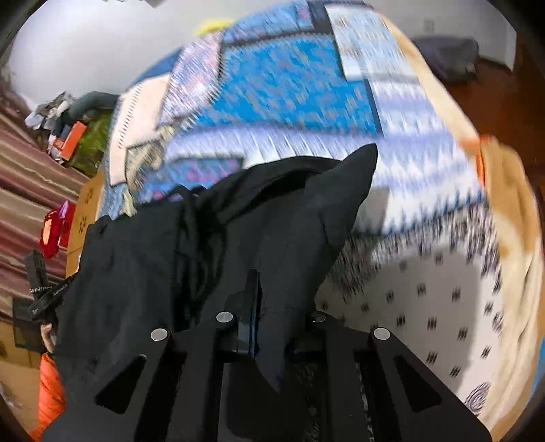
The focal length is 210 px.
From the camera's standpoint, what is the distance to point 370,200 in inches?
5.96

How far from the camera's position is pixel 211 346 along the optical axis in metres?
0.06

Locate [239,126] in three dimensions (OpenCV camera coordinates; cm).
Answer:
(-3.1, -11.7, 22.7)

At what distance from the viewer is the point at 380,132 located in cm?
17.7

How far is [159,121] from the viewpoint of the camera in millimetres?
369

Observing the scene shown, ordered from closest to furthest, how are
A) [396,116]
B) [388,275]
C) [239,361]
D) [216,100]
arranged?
1. [239,361]
2. [388,275]
3. [396,116]
4. [216,100]

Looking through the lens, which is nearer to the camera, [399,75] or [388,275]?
[388,275]

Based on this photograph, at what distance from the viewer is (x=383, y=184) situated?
0.15 metres

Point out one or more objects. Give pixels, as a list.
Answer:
- bedspread [426, 289]
- black garment [279, 218]

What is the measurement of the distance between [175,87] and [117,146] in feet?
0.64

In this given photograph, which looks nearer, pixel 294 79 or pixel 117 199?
pixel 294 79

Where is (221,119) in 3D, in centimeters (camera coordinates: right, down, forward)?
(-6.0, -14.2, 25.1)

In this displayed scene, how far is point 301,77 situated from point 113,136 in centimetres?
46.1

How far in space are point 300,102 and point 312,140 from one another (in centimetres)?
8.6

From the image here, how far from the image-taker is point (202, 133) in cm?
23.8

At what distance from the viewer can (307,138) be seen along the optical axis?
19.3cm

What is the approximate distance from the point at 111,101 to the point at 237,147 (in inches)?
61.35

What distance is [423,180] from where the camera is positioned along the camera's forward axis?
13.7 cm
